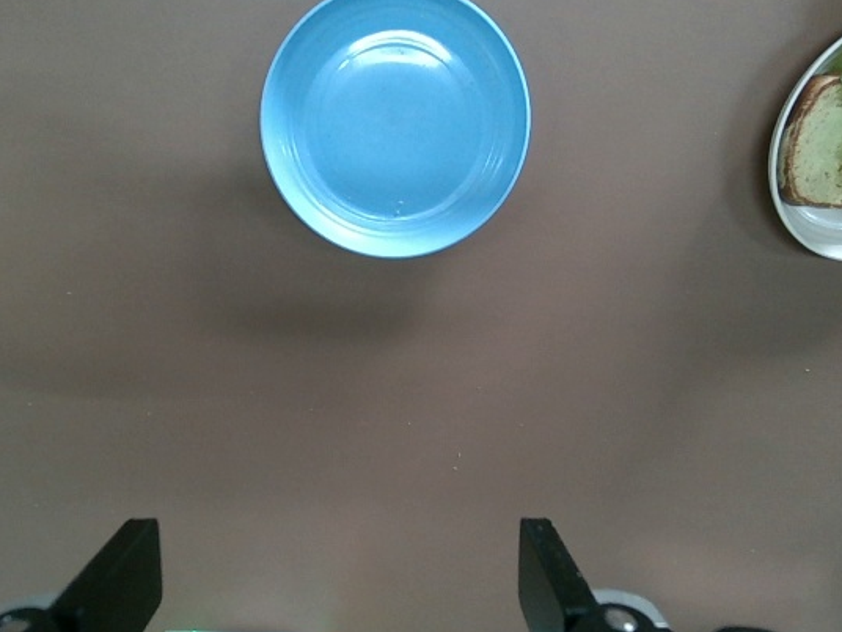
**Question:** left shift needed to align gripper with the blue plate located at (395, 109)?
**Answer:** Nope.

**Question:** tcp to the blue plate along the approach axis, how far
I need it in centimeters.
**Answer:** 31.5 cm.

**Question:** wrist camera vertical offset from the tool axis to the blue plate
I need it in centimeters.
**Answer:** 18.1 cm up.

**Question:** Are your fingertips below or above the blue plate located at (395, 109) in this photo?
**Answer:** Below.

